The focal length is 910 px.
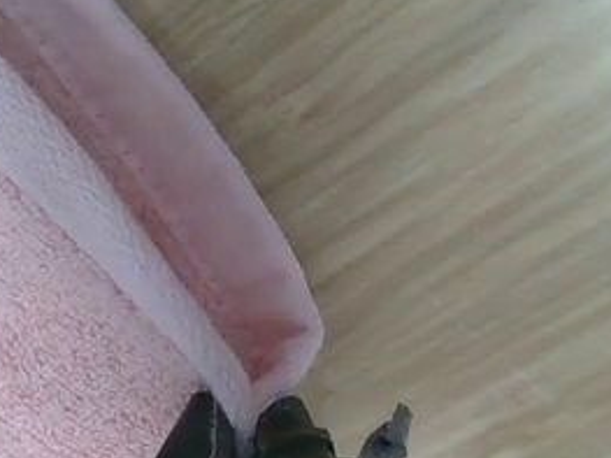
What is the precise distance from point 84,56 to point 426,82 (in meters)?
0.053

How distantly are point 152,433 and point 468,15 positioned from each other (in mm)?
86

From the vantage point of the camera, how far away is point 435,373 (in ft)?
0.514

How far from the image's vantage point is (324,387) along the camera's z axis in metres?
0.159

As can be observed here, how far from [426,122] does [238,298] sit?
1.63 inches

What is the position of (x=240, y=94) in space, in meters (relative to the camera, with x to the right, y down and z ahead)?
(-0.010, -0.021, 0.145)

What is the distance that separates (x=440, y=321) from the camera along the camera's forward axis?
0.504ft

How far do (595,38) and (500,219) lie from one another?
30 millimetres

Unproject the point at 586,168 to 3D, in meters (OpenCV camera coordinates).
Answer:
(0.043, -0.009, 0.144)

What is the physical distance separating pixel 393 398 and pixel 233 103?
0.058m

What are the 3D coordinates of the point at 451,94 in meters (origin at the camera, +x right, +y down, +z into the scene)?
(0.022, -0.020, 0.142)

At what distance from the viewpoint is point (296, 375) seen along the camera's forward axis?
15.2 centimetres

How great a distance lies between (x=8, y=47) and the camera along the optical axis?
14.3 cm

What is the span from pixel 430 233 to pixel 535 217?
0.054 feet

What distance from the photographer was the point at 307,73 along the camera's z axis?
143 millimetres

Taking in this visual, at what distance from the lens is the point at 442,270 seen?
0.151 metres

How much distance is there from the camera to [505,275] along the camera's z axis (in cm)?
15.0

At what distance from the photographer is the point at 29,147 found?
0.144m
